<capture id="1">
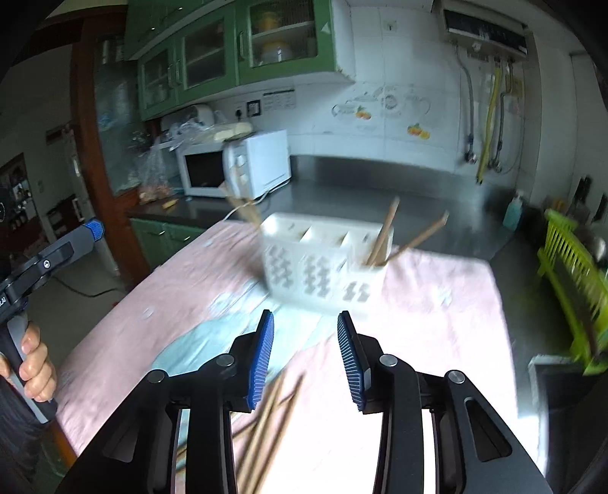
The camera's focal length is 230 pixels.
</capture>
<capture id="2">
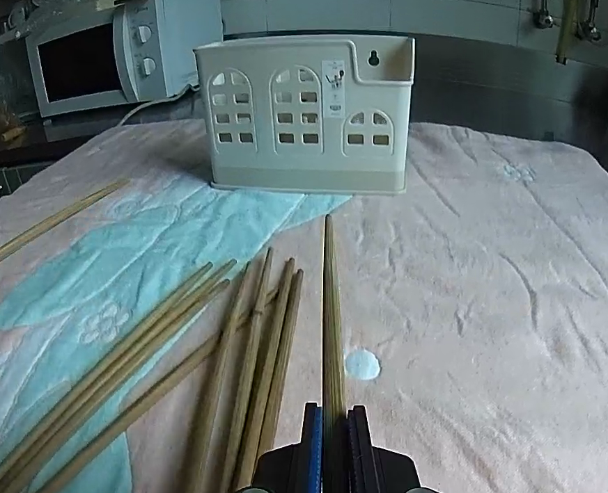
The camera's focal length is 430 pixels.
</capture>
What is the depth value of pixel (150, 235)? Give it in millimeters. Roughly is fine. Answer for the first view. 1022 mm
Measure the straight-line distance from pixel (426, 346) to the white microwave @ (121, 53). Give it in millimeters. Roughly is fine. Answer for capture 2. 889 mm
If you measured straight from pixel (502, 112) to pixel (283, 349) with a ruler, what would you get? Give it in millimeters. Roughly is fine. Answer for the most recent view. 743 mm
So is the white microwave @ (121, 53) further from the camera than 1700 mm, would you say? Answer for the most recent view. no
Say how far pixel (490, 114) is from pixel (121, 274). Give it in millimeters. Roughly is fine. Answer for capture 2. 705 mm
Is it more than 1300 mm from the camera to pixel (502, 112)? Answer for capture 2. no
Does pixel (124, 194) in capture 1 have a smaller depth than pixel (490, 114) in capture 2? no
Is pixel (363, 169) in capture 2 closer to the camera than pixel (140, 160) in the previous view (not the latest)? yes
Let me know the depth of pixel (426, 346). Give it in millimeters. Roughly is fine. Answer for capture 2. 232 mm
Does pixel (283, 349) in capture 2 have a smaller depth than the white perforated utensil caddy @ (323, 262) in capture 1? yes
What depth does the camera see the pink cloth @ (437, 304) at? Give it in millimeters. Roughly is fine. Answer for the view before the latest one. 381 mm
